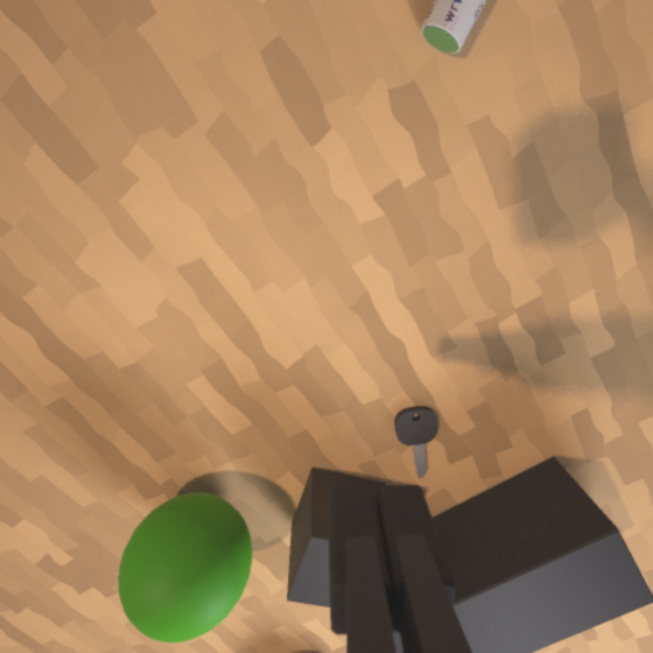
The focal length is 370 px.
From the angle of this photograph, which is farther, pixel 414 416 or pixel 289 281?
pixel 414 416

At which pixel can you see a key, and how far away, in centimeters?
(416, 433), 17.8 centimeters

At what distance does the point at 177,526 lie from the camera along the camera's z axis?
15.3cm

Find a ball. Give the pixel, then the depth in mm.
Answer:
(184, 567), 144 mm

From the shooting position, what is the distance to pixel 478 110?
132 millimetres

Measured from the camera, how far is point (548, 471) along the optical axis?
0.18 meters

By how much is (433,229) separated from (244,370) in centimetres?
10.1

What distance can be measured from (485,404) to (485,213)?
8.9cm

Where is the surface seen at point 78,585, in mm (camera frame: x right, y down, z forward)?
(-143, 150, 212)

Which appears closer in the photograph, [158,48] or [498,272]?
[158,48]

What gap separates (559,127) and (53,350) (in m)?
0.22

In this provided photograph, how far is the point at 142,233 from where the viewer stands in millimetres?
143

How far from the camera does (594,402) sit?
179mm

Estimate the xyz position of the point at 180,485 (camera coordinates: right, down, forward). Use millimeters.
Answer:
(-75, 82, 188)

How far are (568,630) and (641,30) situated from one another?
9.72 inches

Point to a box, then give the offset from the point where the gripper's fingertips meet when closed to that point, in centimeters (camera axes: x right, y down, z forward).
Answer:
[535, 563], offset (7.9, 6.3, 7.9)

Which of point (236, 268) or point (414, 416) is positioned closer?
point (236, 268)

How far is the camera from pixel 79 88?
0.12 m

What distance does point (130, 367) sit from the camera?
0.537 ft

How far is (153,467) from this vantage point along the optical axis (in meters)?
0.18
